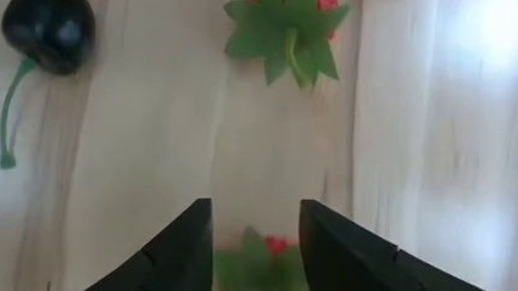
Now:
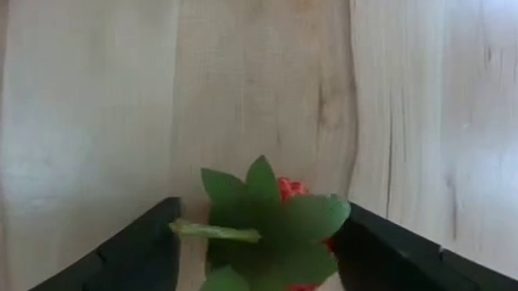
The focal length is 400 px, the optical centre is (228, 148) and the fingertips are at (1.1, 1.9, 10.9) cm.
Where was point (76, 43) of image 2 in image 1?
[138, 124]
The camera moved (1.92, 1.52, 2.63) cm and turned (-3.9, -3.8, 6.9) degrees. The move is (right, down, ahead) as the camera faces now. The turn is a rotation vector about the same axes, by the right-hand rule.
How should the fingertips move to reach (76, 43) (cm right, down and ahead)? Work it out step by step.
Match in image 1: (138, 124)
Lens distortion: small
Corrected for the turn = (138, 124) rotated by (3.9, 3.8, -6.9) degrees = (161, 106)
Disparity in x = 161 - 76 = 85 px
Pixels from centre = 161 - 228 = -67 px
Depth = (focal length * move right - pixels from centre * move ahead) / disparity = (400 * 1.92 - (-67) * 2.63) / 85 = (768 - (-176.21)) / 85 = 944.21 / 85 = 11.1 cm
Right of the camera = (x - centre x) * depth / focal length = (76 - 228) * 11.1 / 400 = -4.2 cm
Down from the camera = (y - centre y) * depth / focal length = (43 - 148) * 11.1 / 400 = -2.9 cm
Offset = (right, down, depth) - fingertips = (-4.2, -2.9, 11.1) - (1.1, 1.9, 10.9) = (-5.3, -4.8, 0.2) cm
Would closing now pinch that exact spot? no
